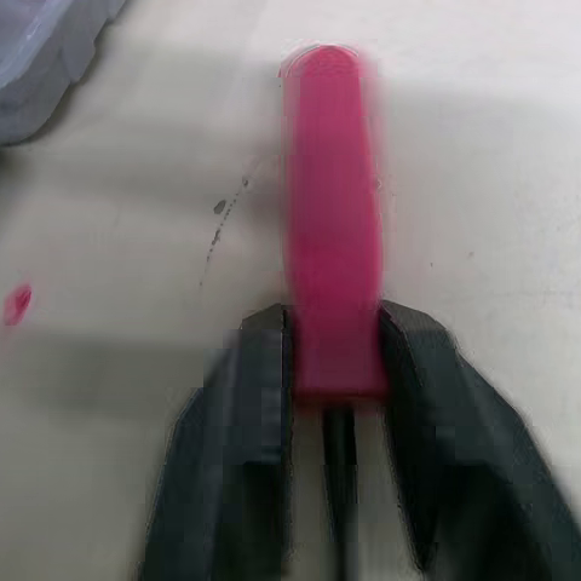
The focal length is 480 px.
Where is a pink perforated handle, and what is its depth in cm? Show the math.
Pixel: (333, 245)
Opposite edges: (288, 226), (379, 223)
Size in the image = sqrt((379 - 288)**2 + (226 - 223)**2) = 91 px
True size ~ 2.0 cm
Depth = focal length * true size / size in the image = 480 * 2.0 / 91 = 10.5 cm
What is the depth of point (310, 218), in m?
0.10
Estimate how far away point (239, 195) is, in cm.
11.7
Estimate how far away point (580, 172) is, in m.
0.12
